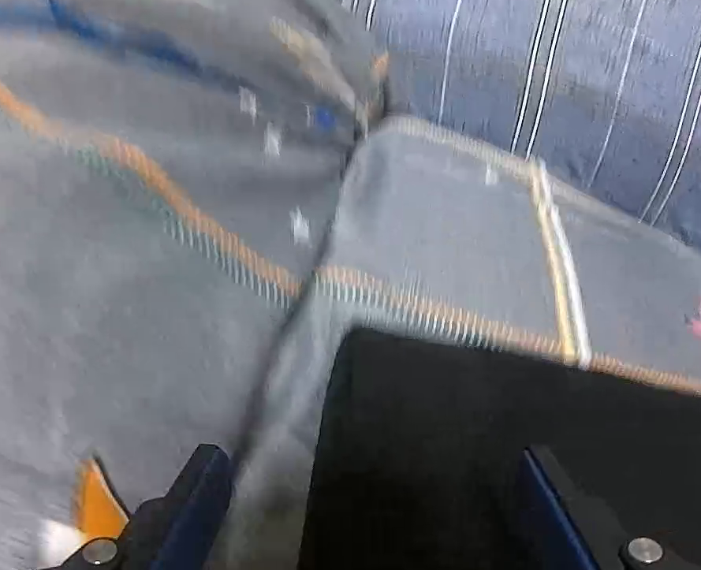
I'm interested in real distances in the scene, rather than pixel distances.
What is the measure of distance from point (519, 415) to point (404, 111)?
316 mm

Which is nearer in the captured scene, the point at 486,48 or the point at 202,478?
the point at 202,478

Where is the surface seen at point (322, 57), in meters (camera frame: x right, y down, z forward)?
(-0.020, -0.158, 0.309)

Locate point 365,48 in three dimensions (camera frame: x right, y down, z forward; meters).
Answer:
(0.010, -0.191, 0.358)

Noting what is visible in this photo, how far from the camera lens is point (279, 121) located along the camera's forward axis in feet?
0.82

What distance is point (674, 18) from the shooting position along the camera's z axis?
32.1 centimetres

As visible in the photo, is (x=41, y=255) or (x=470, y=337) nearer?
(x=41, y=255)

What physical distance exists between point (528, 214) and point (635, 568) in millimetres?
314

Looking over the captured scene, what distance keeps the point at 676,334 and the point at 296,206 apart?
26.2 centimetres

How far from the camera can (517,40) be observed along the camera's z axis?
36.1cm

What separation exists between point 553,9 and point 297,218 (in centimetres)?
30.3

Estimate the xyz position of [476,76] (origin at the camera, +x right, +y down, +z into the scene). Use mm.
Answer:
(107, -184, 385)

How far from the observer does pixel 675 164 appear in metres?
0.38

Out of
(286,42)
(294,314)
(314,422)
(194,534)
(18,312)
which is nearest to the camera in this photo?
(194,534)

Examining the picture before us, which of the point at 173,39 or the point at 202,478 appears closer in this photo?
the point at 202,478

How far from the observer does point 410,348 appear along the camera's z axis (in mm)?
193

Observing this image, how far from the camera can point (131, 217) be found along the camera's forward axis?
156mm

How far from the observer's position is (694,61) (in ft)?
1.09

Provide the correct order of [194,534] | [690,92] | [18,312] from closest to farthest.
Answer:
[194,534]
[18,312]
[690,92]

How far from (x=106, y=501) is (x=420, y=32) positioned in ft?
1.31

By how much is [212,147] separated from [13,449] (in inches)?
5.70

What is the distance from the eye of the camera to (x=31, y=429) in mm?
106

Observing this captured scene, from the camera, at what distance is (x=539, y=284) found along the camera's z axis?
11.26 inches
